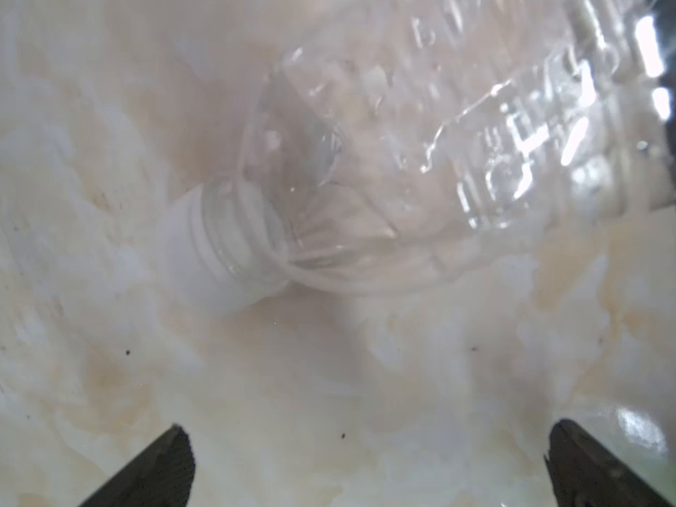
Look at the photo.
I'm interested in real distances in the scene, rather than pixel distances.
**Question:** distance between pixel (492, 258) and pixel (180, 51)?
**Answer:** Approximately 10.5 cm.

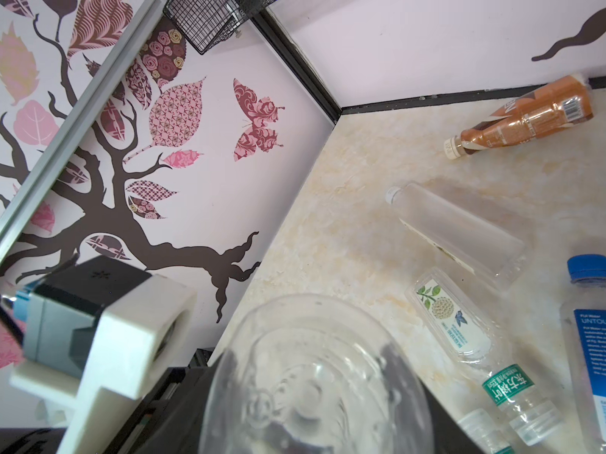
**Question:** distance between pixel (311, 228) and pixel (531, 34)?
**Answer:** Approximately 47.3 cm.

